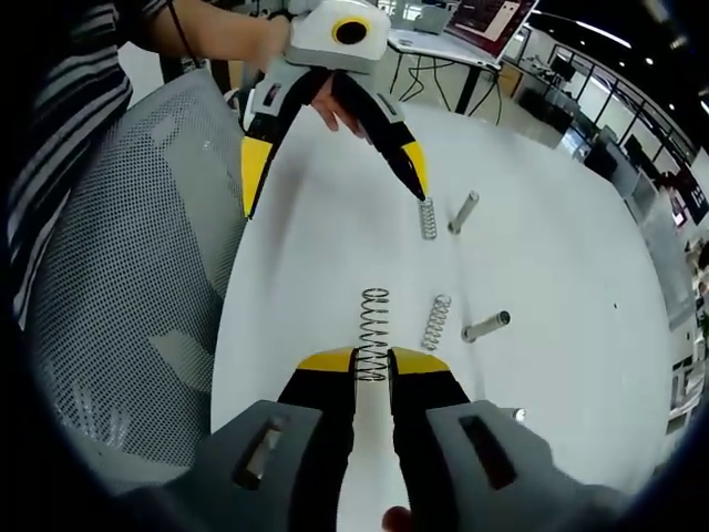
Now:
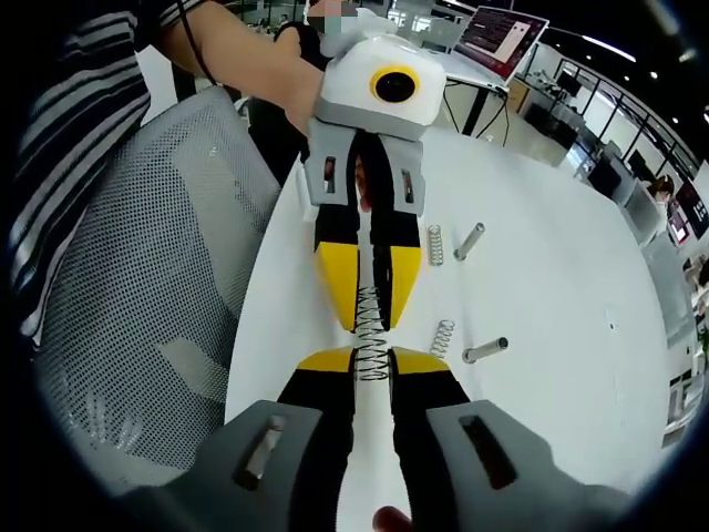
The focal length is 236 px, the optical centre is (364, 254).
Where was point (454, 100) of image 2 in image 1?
[446, 81]
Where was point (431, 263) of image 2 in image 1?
[424, 237]
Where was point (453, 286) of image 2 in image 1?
[448, 261]
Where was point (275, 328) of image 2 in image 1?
[263, 310]
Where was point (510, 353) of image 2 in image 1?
[511, 329]
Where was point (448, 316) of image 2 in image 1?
[443, 291]
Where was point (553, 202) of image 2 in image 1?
[549, 179]
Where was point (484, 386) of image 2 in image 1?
[485, 367]
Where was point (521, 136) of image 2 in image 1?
[515, 120]
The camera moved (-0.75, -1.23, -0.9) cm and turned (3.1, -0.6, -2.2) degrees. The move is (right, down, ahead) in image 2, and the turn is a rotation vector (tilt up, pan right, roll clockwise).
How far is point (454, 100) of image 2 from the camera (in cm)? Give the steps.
In image 1: (446, 81)
Lens distortion: too large to triangulate
Depth ≈ 252.8 cm
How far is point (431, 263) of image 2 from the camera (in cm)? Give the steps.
In image 1: (424, 237)
Lens distortion: small
Without the rotation = (424, 237) rotated by (-3.1, 0.6, 2.2) degrees = (427, 252)
Disparity in y = 252 − 263 = -11 px
Pixels from centre = 252 − 254 = -2 px
Depth = (focal length × move down − pixels from centre × move ahead) / disparity = (236 × (-1.23) − (-2) × (-0.9)) / (-11) = (-290.28 − 1.8) / (-11) = -292.08 / (-11) = 26.6 cm
